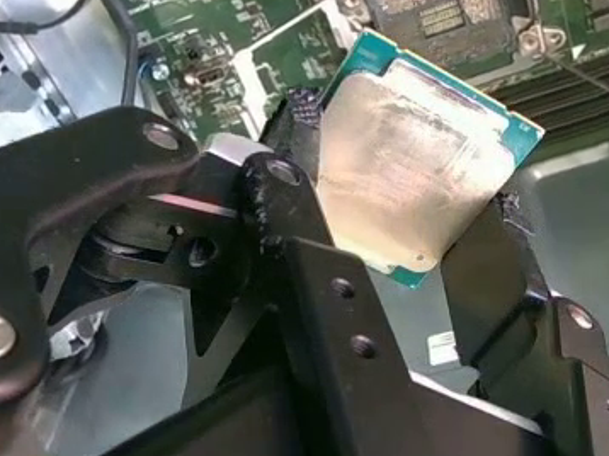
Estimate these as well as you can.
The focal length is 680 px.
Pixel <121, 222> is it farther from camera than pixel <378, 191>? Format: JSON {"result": false}
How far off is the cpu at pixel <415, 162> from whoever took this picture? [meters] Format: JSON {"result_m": 0.142}
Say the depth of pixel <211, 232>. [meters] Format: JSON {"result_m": 0.108}
